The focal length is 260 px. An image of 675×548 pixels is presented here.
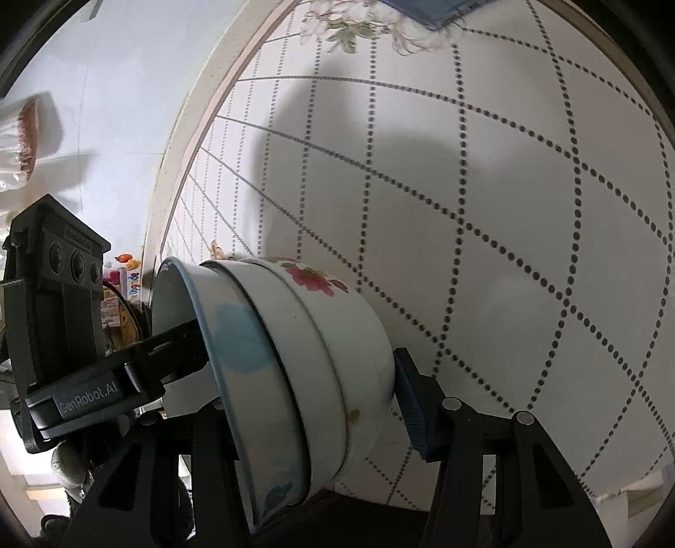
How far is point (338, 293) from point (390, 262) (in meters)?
0.054

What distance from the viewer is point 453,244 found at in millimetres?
117

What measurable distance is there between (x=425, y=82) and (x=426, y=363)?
0.531 ft

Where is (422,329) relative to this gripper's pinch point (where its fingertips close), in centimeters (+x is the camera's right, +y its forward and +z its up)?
(4.5, 0.4, 1.3)

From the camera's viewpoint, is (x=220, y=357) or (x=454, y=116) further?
(x=454, y=116)

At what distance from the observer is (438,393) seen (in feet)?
0.271

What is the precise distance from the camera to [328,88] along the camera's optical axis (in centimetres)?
15.7

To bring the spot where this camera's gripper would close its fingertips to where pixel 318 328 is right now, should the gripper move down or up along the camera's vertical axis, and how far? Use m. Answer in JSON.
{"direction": "up", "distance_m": 0.023}

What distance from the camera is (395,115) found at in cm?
12.6

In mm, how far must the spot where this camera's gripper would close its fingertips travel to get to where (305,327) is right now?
55

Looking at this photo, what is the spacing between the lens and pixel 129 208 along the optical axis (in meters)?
0.463

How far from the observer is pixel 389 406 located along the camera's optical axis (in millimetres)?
97

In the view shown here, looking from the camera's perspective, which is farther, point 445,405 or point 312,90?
point 312,90

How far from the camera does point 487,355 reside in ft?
0.358

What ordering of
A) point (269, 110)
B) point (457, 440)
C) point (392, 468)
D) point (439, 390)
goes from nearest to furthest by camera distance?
point (457, 440) < point (439, 390) < point (392, 468) < point (269, 110)

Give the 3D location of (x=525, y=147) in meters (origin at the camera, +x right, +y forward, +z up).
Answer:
(0.086, 0.083, 0.064)

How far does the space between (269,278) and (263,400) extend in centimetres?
4.2

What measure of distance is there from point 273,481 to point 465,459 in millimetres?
56

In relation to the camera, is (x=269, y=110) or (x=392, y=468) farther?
(x=269, y=110)

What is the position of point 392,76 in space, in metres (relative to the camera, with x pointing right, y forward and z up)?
(0.035, 0.121, 0.132)

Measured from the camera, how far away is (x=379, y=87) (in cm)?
12.9

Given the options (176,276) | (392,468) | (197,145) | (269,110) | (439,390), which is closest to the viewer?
(439,390)

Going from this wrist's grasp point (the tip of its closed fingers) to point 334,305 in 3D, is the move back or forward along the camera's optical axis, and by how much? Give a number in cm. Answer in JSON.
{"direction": "back", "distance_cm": 3.5}

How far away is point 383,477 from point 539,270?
0.181 m

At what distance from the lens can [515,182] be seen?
9.1 centimetres

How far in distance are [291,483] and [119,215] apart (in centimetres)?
69.7

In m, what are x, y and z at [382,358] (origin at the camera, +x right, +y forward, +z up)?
(0.017, 0.097, -0.028)
